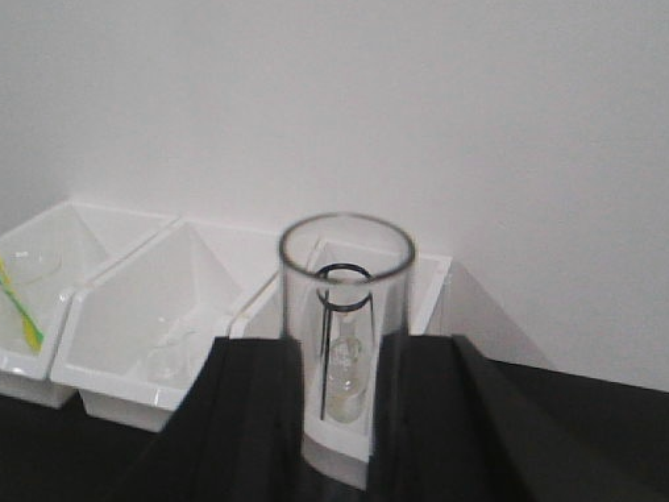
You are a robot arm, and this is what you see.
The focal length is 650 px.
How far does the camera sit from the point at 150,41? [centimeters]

67.7 cm

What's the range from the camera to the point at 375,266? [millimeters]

130 mm

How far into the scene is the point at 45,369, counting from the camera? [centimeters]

58.7 cm

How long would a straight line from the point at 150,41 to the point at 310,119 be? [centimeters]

19.0 cm

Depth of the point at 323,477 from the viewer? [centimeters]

18.2 cm

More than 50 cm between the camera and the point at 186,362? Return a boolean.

true

